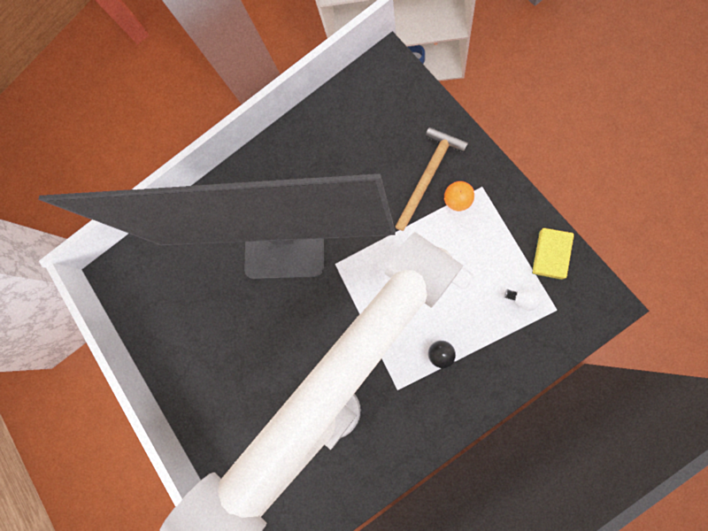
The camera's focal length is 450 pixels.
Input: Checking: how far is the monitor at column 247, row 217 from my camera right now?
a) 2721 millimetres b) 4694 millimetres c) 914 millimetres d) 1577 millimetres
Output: c
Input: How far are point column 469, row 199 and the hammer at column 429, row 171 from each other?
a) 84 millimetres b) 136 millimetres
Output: b
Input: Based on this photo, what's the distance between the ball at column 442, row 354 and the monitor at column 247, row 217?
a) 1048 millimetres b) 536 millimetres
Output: b
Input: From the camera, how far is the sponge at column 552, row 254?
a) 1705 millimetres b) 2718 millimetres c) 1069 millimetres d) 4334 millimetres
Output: c
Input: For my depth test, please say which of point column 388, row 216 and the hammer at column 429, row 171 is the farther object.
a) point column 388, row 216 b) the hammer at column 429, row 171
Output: b
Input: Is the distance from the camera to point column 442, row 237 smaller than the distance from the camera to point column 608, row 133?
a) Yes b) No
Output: a
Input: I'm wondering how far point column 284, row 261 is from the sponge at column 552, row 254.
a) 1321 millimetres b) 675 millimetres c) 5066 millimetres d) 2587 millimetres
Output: b
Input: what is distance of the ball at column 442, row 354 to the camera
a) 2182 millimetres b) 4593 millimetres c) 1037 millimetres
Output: c
